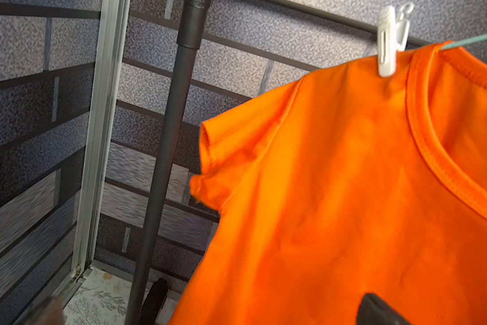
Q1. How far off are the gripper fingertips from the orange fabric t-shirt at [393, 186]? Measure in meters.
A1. 0.215

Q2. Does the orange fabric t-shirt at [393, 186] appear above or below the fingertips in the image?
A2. above

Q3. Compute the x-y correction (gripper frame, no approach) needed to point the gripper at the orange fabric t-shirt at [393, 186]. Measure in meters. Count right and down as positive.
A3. [0.153, 0.057]

